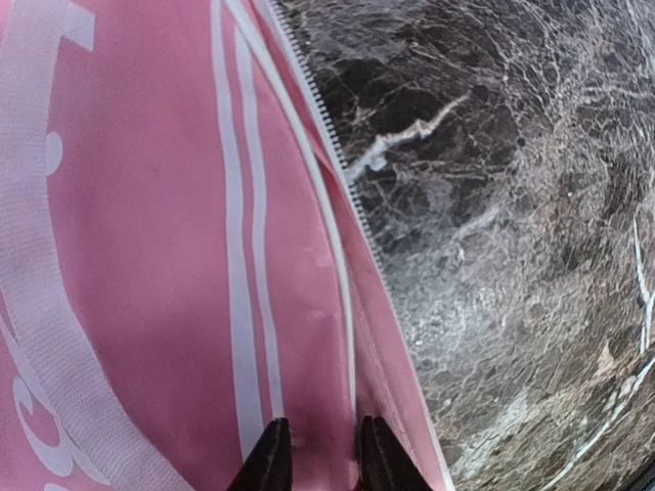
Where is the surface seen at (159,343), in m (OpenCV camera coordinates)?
(-0.042, 0.025, 0.084)

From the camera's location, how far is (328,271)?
0.288 feet

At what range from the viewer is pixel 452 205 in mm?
95

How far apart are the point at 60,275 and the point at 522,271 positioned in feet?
0.46

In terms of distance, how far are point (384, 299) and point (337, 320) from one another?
15mm

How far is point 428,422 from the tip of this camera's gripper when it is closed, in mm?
34

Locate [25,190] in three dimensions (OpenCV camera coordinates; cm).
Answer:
(-8.1, -1.5, 7.2)

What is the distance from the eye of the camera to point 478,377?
4.00 inches

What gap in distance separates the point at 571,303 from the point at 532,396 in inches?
1.47

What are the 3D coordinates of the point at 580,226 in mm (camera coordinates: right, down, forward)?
(94, -7, 102)

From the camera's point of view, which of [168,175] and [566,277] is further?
[566,277]

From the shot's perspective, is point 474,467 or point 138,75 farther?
point 474,467

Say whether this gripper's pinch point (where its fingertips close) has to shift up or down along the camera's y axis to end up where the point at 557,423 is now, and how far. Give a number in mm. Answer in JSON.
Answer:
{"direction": "down", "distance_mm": 20}

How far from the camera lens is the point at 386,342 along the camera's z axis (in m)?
0.09

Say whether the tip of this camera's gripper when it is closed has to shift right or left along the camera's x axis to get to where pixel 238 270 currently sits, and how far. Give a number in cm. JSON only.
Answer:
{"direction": "left", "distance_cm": 2.2}

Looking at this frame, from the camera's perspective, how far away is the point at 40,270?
77 mm

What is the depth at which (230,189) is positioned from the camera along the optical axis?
8.3 centimetres

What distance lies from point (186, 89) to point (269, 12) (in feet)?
0.10

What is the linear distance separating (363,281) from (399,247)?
0.01 metres

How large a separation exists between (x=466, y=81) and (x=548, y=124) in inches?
1.37

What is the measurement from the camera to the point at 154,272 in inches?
3.23

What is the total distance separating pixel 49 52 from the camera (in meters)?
0.07

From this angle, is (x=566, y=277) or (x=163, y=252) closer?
(x=163, y=252)

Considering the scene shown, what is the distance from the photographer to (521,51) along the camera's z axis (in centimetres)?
9.4

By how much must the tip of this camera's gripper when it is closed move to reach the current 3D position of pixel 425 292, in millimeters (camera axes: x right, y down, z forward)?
(28, -41, 4)
